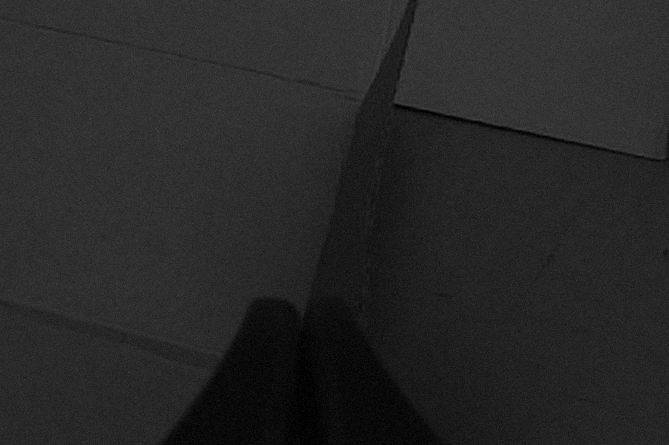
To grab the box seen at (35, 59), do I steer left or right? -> left
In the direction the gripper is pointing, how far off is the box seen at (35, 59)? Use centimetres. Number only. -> 23.1
